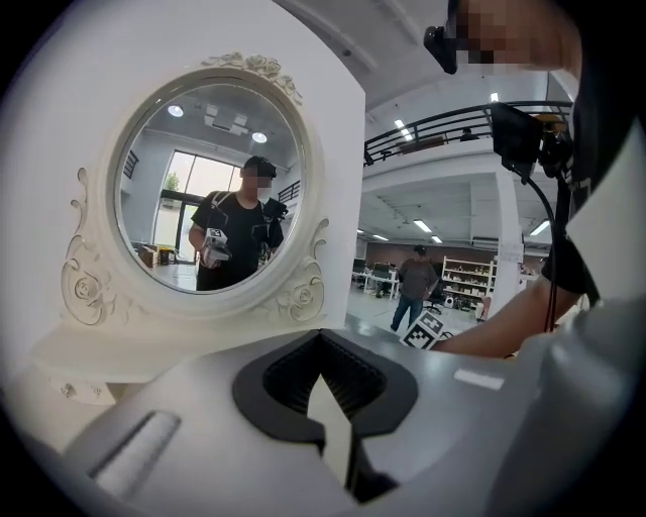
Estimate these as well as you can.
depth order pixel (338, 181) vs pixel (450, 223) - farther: pixel (450, 223)
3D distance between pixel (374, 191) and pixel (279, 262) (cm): 295
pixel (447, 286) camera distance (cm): 470
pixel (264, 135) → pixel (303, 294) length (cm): 46
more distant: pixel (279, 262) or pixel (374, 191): pixel (374, 191)
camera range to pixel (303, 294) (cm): 41
